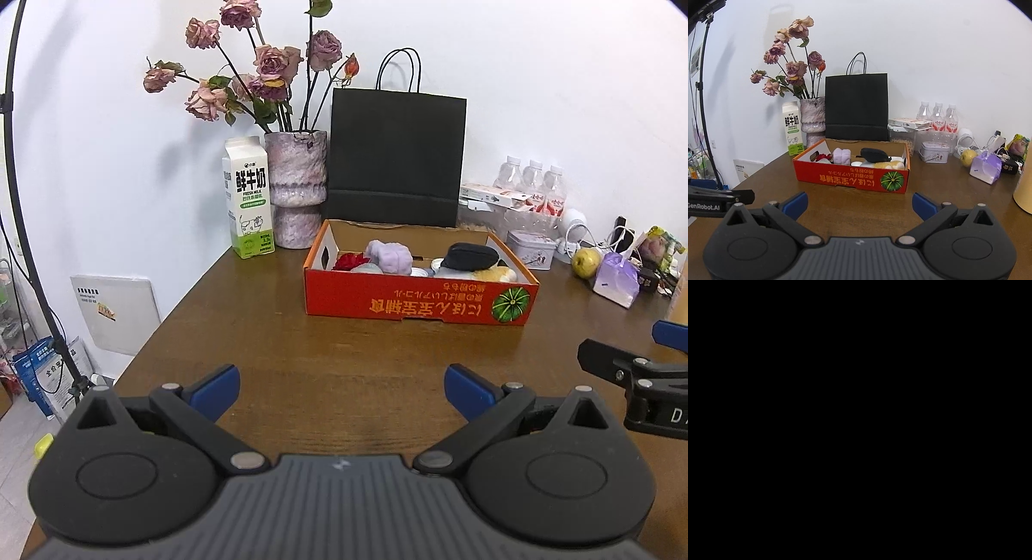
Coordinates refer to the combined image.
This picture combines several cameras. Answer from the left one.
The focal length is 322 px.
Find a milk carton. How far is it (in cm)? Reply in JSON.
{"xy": [248, 201], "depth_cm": 57.2}
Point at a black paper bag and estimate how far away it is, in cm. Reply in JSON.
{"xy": [396, 158], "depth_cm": 56.4}
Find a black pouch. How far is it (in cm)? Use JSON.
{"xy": [471, 254], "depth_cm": 41.8}
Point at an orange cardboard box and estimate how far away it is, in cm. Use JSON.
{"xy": [419, 297], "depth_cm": 41.3}
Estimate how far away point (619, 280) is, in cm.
47.4
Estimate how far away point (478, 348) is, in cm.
38.4
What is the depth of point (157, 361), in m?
0.344
